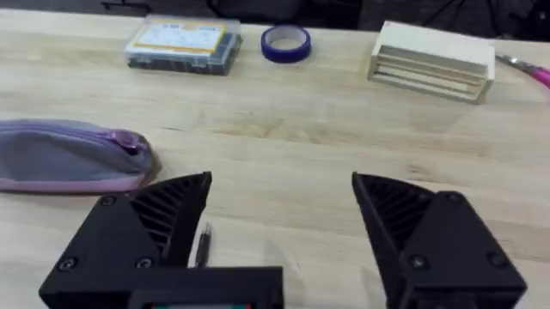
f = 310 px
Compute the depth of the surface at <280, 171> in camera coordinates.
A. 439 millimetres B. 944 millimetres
A

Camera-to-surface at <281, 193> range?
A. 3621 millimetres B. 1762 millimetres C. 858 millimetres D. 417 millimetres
D

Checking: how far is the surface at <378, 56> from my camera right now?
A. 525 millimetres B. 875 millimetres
A

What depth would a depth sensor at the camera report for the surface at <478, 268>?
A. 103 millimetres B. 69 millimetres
A

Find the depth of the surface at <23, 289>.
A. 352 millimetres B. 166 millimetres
A

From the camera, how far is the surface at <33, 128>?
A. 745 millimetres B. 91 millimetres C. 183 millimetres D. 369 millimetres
D

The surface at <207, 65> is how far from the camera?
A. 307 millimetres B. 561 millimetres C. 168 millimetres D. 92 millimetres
B

